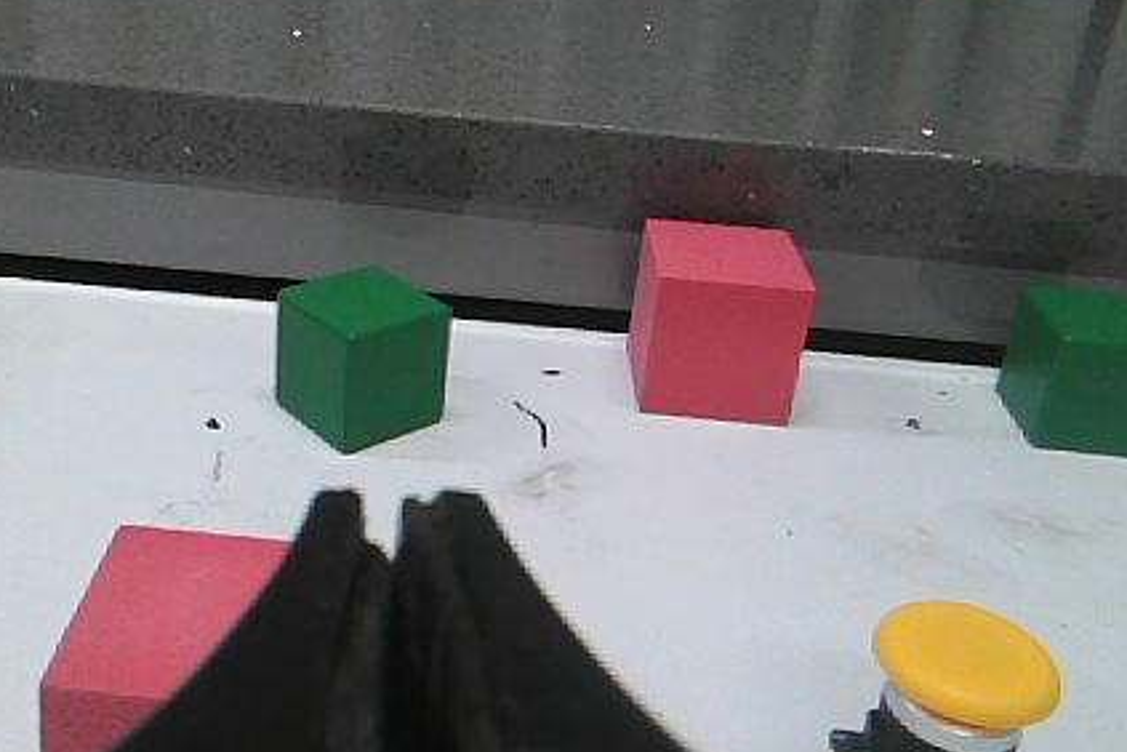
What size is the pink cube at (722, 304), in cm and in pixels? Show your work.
Real size: about 8.1 cm
Opposite edges: (711, 418), (731, 227)
Size in pixels = sqrt((731 - 711)^2 + (418 - 227)^2) = 192 px
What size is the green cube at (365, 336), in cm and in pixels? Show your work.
Real size: about 7.0 cm
Opposite edges: (365, 268), (365, 446)
Size in pixels = 446 - 268 = 178 px
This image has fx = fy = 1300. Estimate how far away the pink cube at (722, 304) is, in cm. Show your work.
Depth = focal length * real size / size in pixels = 1300 * 8.1 / 192 = 54.8 cm
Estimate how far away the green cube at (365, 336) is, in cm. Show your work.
Depth = focal length * real size / size in pixels = 1300 * 7.0 / 178 = 51.1 cm
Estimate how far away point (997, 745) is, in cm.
28.3
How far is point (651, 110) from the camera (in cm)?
58.5
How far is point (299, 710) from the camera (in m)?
0.077
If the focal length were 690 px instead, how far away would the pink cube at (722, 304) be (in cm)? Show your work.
Depth = focal length * real size / size in pixels = 690 * 8.1 / 192 = 29.1 cm
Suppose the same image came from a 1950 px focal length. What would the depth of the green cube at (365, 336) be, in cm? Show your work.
Depth = focal length * real size / size in pixels = 1950 * 7.0 / 178 = 76.7 cm
